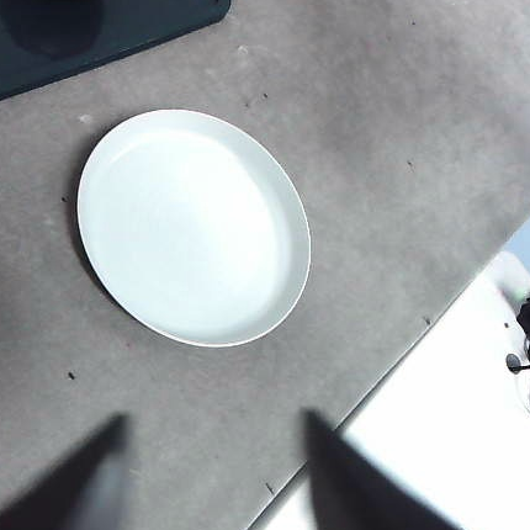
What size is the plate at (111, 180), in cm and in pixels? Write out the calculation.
Actual size: about 18.8 cm
Edges: (102, 137), (283, 319)
Size in the image = sqrt((283 - 102)^2 + (319 - 137)^2) = 257 px
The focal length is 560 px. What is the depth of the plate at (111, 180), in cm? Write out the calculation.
Depth = focal length * actual size / size in the image = 560 * 18.8 / 257 = 41.0 cm
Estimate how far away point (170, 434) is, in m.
0.375
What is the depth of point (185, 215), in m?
0.423
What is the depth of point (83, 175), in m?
0.384
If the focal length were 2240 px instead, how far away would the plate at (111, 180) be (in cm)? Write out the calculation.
Depth = focal length * actual size / size in the image = 2240 * 18.8 / 257 = 163.9 cm
